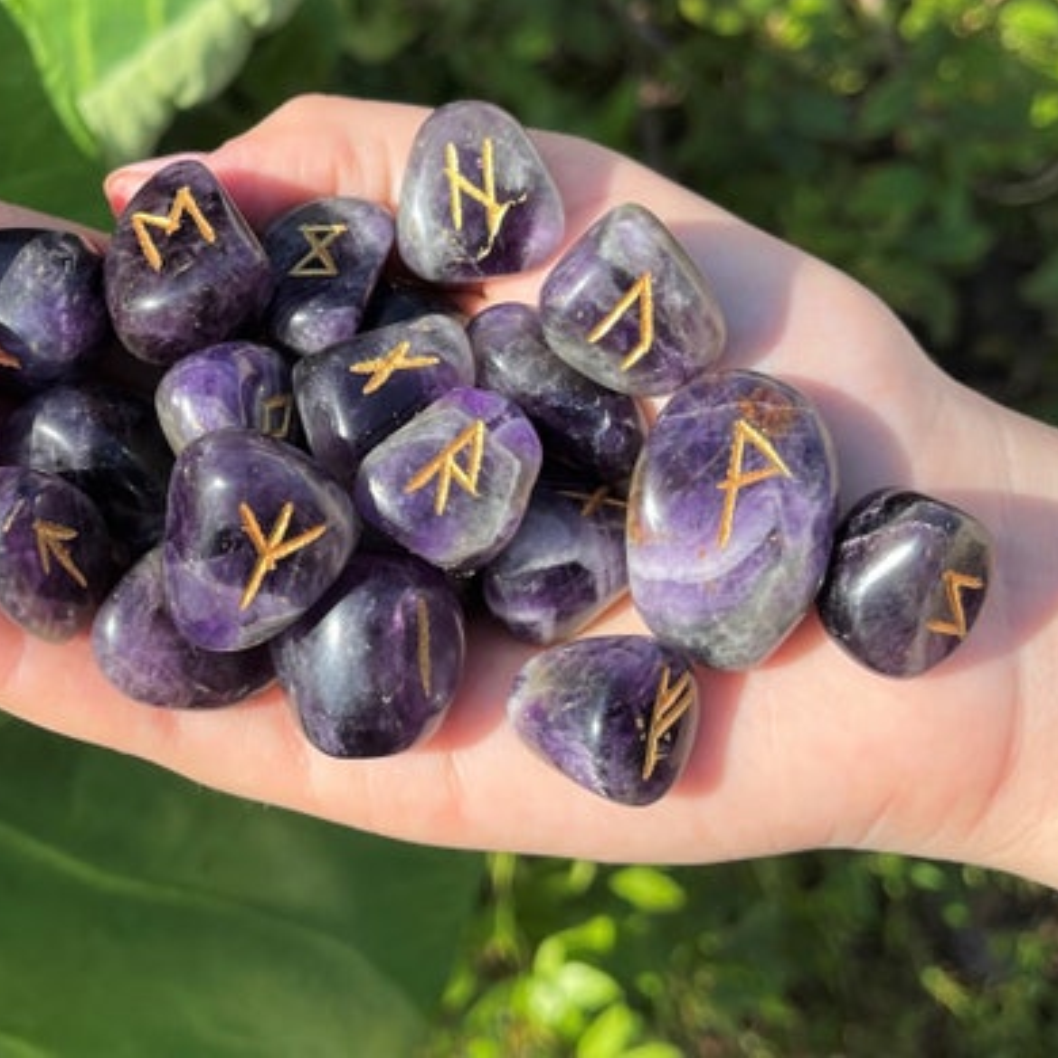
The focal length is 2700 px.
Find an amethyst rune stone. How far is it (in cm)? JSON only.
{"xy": [731, 516], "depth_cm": 30.1}
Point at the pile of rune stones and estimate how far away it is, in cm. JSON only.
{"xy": [359, 448], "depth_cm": 31.8}
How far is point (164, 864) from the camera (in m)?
0.35
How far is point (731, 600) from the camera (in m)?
0.30
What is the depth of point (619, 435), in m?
0.32
